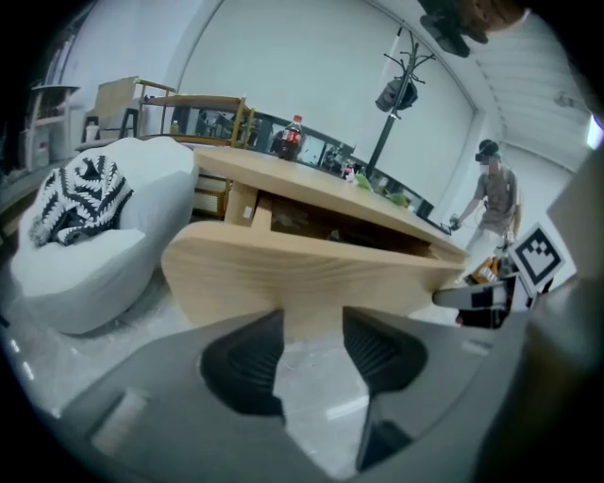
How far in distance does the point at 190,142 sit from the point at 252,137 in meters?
0.687

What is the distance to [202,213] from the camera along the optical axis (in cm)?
75.4

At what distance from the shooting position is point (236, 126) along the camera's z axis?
538 millimetres

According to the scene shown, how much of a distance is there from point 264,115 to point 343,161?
87.9 centimetres

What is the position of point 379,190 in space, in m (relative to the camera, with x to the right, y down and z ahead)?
(0.868, -0.558, 1.622)

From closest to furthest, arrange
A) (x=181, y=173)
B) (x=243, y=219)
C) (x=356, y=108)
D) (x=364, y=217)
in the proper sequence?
(x=364, y=217) → (x=243, y=219) → (x=181, y=173) → (x=356, y=108)

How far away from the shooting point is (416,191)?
1614 millimetres

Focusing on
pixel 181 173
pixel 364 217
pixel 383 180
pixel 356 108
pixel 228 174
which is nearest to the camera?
pixel 228 174

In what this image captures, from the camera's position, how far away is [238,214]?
16.8 cm

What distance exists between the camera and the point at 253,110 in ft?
2.182

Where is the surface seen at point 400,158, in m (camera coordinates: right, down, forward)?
(1.021, -0.867, 1.329)

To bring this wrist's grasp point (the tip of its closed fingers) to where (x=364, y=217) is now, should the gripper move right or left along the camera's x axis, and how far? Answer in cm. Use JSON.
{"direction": "right", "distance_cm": 5.1}

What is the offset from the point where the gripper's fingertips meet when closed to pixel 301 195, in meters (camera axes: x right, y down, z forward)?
(-0.015, -0.088, 0.014)

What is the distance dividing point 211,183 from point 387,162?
166.4 cm

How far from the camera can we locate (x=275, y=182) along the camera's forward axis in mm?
116

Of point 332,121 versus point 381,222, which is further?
point 332,121

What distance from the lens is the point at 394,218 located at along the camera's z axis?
15.9cm

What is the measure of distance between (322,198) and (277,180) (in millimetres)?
43

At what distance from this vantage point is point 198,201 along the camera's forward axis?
0.692 meters

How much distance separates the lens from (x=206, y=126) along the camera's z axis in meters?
1.171

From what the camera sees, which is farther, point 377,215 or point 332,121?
point 332,121

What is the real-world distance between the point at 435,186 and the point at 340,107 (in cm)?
173.2

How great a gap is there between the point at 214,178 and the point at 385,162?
5.320ft

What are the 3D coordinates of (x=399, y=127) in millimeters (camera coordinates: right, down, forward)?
(945, -1130, 1137)

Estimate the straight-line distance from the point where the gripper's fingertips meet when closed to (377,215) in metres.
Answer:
0.108
